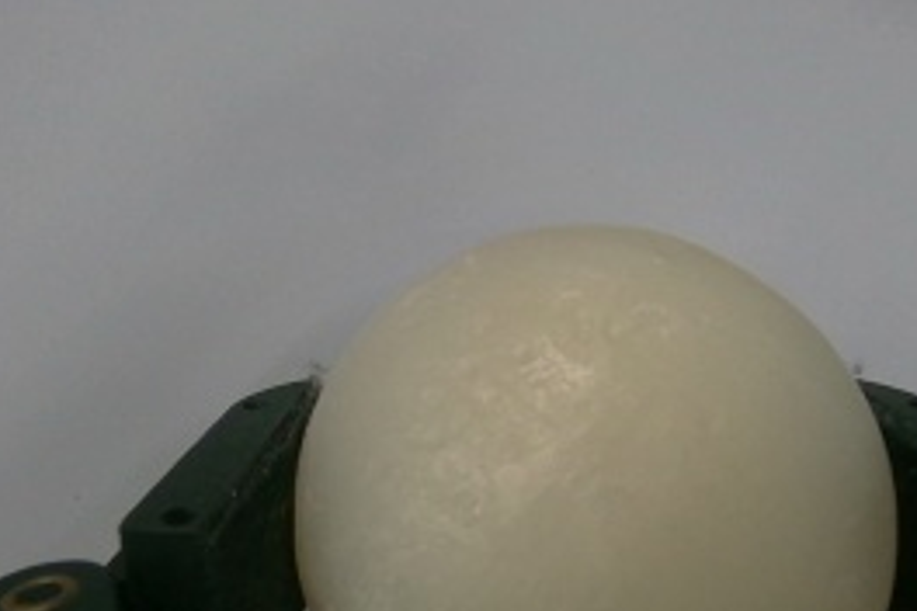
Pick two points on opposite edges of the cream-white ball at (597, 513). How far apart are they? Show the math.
True size ≈ 6.1 cm
Edges: (300, 513), (890, 513)
Size in pixels = 890 − 300 = 590 px
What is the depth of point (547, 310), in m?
0.08
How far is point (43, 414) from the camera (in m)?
0.12
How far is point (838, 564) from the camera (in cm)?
7.3
